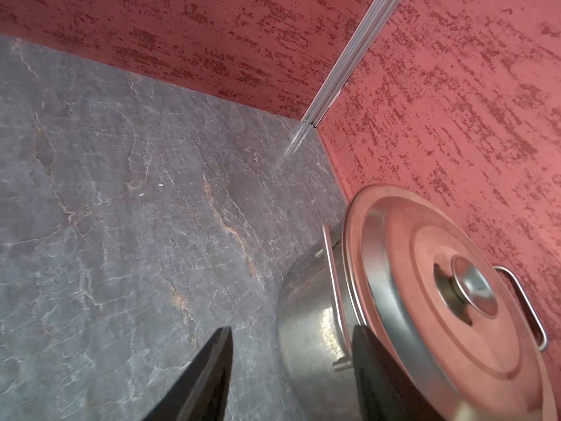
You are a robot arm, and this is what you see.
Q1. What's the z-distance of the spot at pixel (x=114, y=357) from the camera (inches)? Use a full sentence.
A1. The distance between the lens and the spot at pixel (x=114, y=357) is 9.1 in.

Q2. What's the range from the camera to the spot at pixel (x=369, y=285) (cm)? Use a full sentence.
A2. The estimated depth of the spot at pixel (x=369, y=285) from the camera is 20.1 cm.

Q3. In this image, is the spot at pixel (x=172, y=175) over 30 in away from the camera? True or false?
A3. false

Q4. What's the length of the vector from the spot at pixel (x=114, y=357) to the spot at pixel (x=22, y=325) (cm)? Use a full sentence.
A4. The spot at pixel (x=22, y=325) lies at a distance from the spot at pixel (x=114, y=357) of about 7.8 cm.

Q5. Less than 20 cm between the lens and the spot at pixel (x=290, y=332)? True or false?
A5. false

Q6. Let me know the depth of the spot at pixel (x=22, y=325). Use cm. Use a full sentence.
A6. From the viewpoint of this photo, the spot at pixel (x=22, y=325) is 21.6 cm away.

